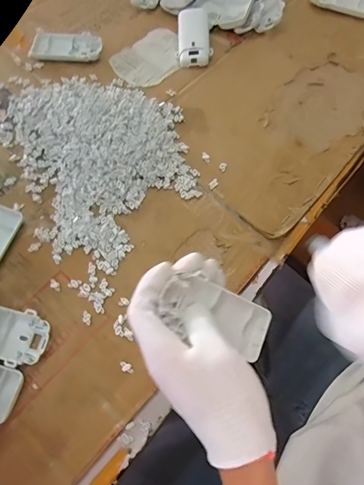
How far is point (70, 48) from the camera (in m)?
0.493
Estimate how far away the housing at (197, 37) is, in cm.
50.3
